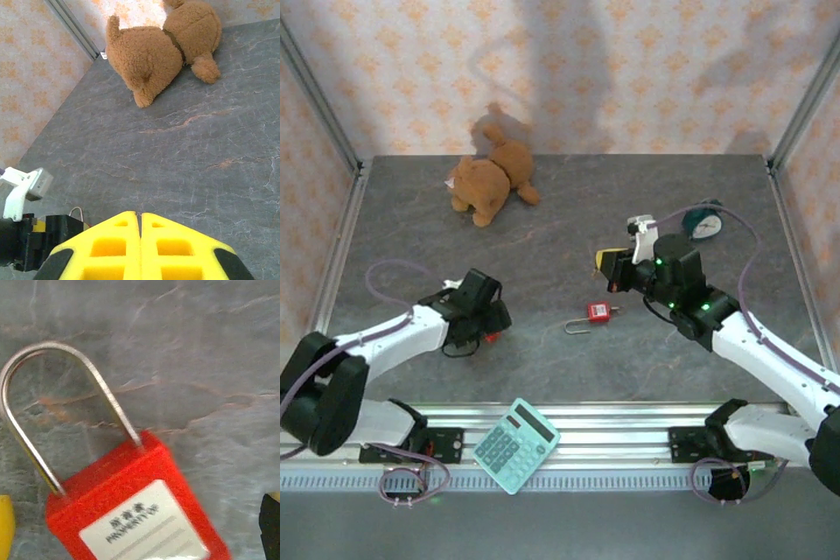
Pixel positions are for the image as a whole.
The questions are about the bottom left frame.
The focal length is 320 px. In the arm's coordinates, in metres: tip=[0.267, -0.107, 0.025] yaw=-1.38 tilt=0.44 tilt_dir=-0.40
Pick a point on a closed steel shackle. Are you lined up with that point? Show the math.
Closed steel shackle: pixel (112, 401)
Spot straight below the gripper: (135, 511)
Offset right in the picture ≈ -0.004 m
Offset up in the picture ≈ 0.030 m
Picture right, in the arm's axes = (cos(yaw), sin(yaw)) = (cos(-1.38), sin(-1.38)) = (0.190, -0.982)
Picture up, in the arm's axes = (-sin(yaw), cos(yaw)) = (0.982, 0.190)
Move = offset right × picture right + offset up × picture up = -0.004 × (0.190, -0.982) + 0.030 × (0.982, 0.190) = (0.029, 0.010) m
New position = tip + move = (0.267, -0.107) + (0.029, 0.010) = (0.296, -0.097) m
Length of the move = √(0.029² + 0.010²) = 0.031 m
Lined up (within 0.02 m)? 0.031 ≥ 0.02, so no
